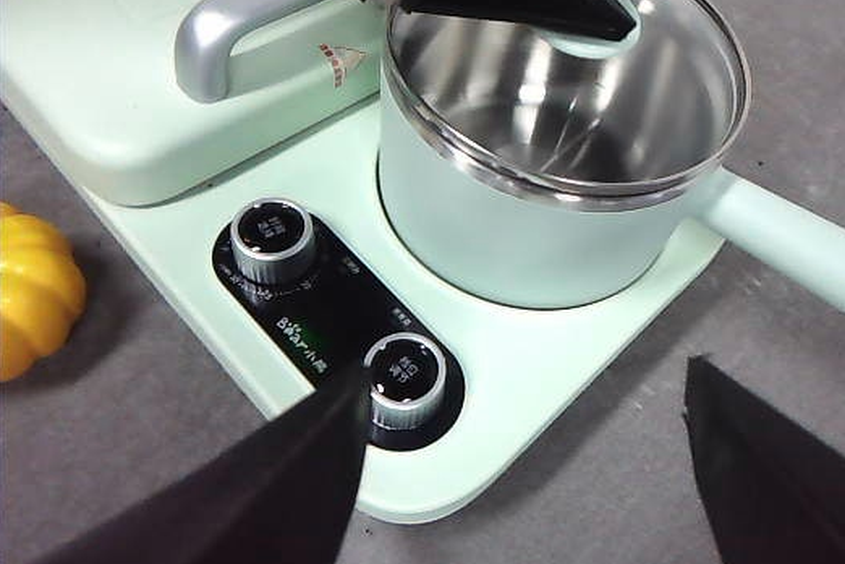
### Q: how far are the fingertips from the yellow pumpkin?
Around 28.0 cm

